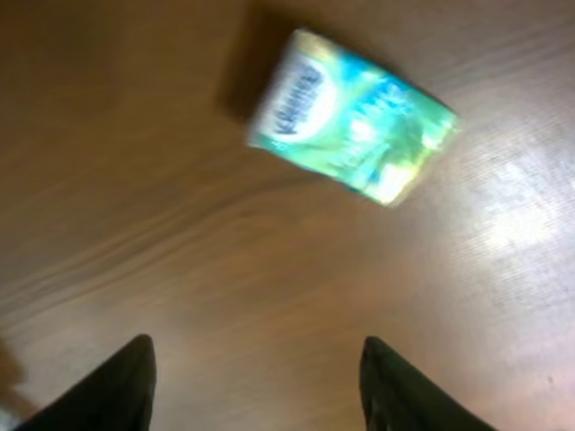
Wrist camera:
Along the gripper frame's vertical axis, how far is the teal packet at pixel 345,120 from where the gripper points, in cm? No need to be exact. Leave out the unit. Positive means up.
4
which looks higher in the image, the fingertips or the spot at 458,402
the fingertips
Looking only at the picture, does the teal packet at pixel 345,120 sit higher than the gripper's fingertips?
yes
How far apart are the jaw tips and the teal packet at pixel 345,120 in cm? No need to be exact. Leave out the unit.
11
